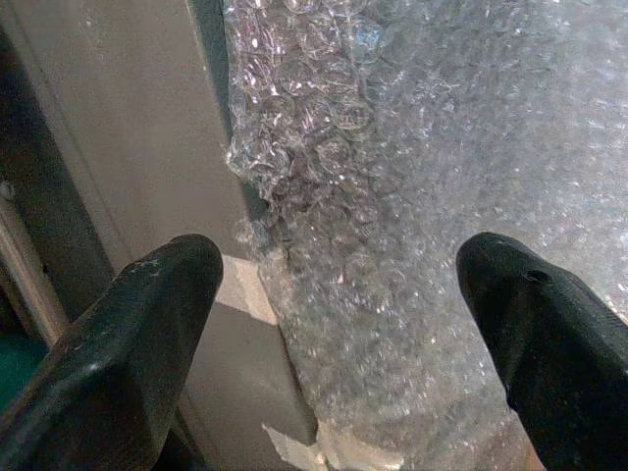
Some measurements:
Say how far the surface at x=427, y=167 is from the surface at x=444, y=79. Give it in centimeters. Roughly is fine.

3 cm.

the surface at x=444, y=79 vs the surface at x=127, y=444, which is further away

The surface at x=444, y=79.

What's the range from the camera to the surface at x=368, y=254 (centimeters)? Roughly is fine.

14 cm.

What's the spatial distance between the surface at x=304, y=108 and the surface at x=127, y=444 (centimeters)? Roughly is fine.

9 cm.

So how far away from us is the surface at x=304, y=108 in this picture (centimeters)? Roughly is fine.

12 cm.

Find the depth of the surface at x=427, y=167. Give it in centimeters. Roughly is fine.

13 cm.

Along the viewing direction, how far away is the surface at x=497, y=14 (centimeters)? Roughly is fine.

11 cm.

